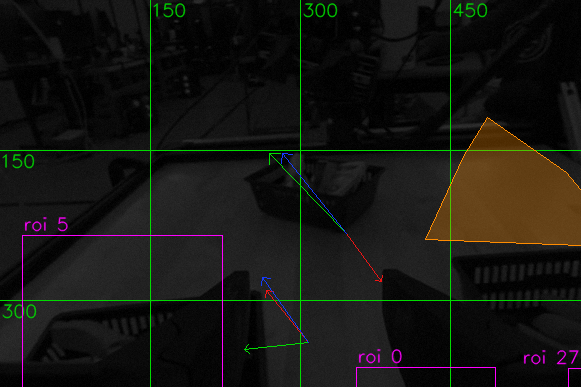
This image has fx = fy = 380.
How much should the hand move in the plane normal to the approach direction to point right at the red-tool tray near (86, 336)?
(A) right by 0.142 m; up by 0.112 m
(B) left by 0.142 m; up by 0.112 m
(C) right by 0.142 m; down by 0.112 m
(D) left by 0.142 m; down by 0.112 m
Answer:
D
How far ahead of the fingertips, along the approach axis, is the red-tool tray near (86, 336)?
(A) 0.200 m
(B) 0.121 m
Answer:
B
